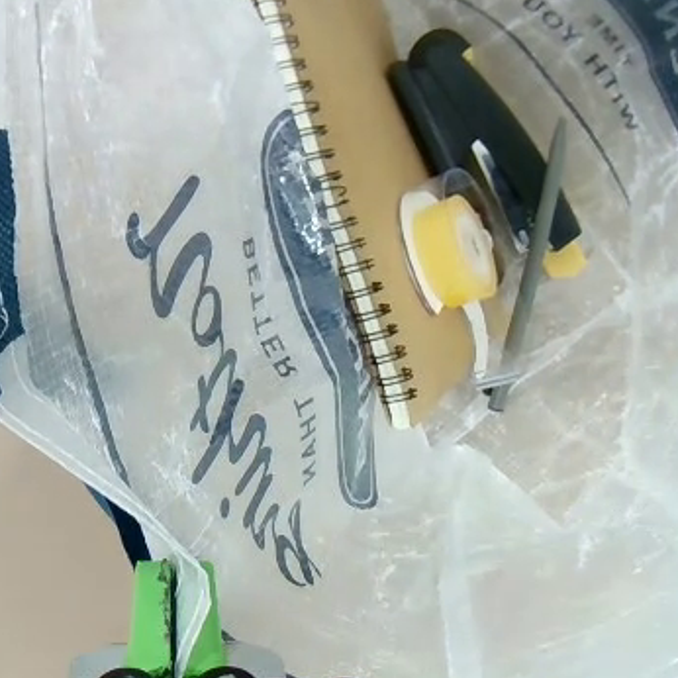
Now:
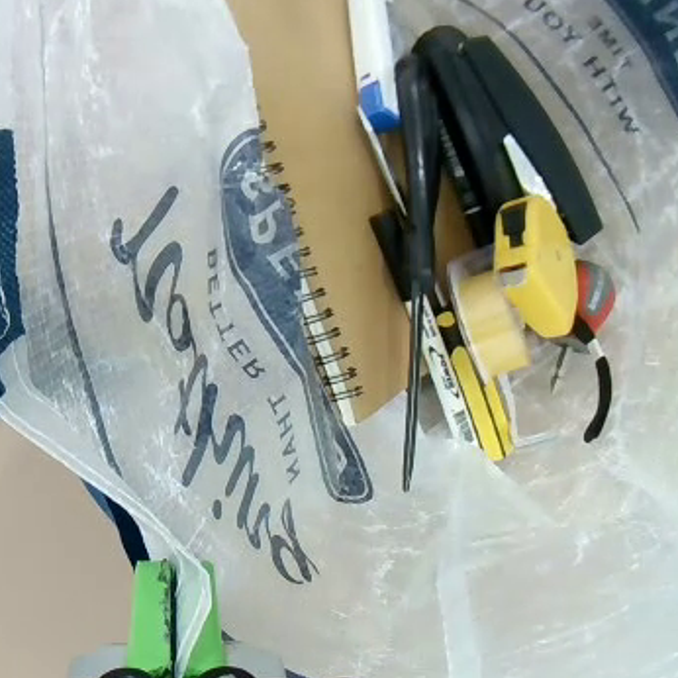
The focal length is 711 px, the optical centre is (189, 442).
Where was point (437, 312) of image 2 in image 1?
moved
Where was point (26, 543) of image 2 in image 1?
[24, 544]
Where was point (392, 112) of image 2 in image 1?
moved
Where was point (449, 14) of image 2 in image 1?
[447, 16]
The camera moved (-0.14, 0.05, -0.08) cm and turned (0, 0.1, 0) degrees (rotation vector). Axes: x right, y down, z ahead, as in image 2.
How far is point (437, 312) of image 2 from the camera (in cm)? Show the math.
Same point in image 1: it moved, so can't triangulate
Estimated depth ≈ 29.1 cm
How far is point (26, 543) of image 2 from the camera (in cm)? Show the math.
Same point in image 1: (24, 544)
Lens distortion: small
Without the rotation = (24, 544) rotated by (0, -0.1, 0) degrees = (23, 544)
Shift in x = 23 − 26 = -3 px, too small to triangulate
Estimated depth ≈ 37.2 cm
